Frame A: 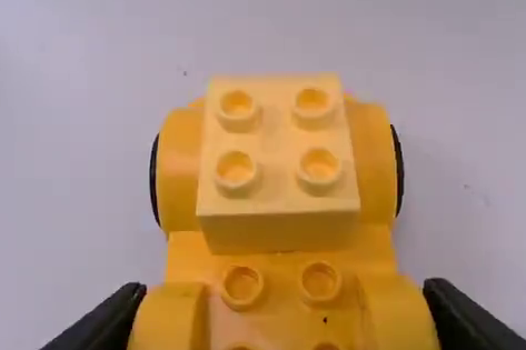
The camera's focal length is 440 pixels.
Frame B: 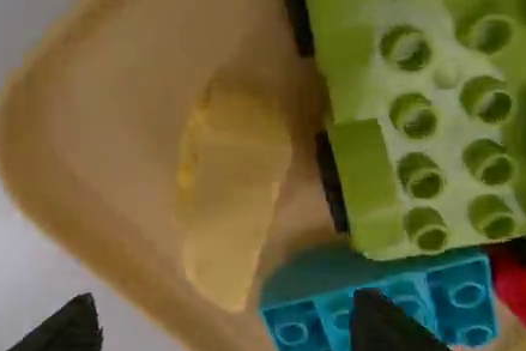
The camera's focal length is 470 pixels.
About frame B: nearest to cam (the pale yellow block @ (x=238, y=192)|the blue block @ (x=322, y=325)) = pale yellow block
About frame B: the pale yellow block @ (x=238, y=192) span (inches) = 2.0
